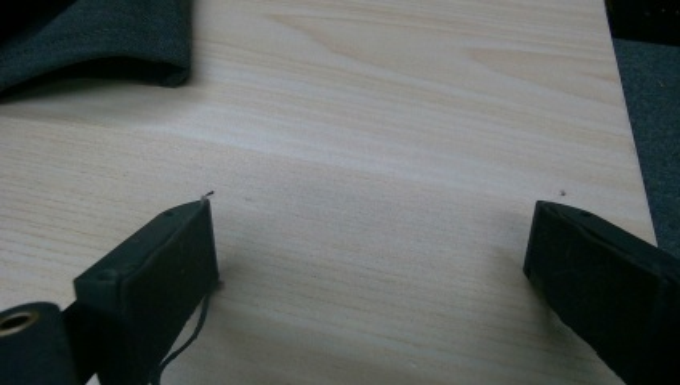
The depth of the spot at pixel <249, 321> is 103mm.
The actual distance between the spot at pixel <677, 119> and the spot at pixel <289, 326> is close to 1395mm.
The estimated depth of the spot at pixel <486, 259> from the camera is 112mm.
Between the spot at pixel <364, 279> and the spot at pixel <677, 119>, the one that comes first in depth is the spot at pixel <364, 279>.
The spot at pixel <486, 259> and the spot at pixel <364, 279> are 40mm apart.
By my estimate, the spot at pixel <509, 182> is 126mm from the camera.
The distance from the camera to the spot at pixel <289, 326> is 103mm.
The scene depth at the spot at pixel <315, 130> is 137mm.
